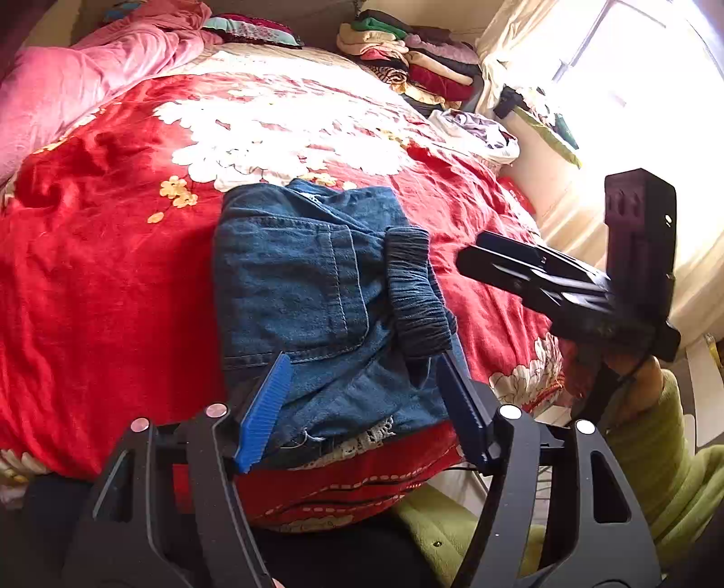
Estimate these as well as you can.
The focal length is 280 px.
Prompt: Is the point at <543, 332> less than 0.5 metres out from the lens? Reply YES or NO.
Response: YES

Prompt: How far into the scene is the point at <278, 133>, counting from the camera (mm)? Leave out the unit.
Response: 331

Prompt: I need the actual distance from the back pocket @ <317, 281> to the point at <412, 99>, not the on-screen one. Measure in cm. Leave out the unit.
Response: 180.5

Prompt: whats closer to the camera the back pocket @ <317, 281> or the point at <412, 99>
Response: back pocket @ <317, 281>

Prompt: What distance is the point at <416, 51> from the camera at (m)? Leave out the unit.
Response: 1.260

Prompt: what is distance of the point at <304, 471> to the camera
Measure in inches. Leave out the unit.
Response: 6.1

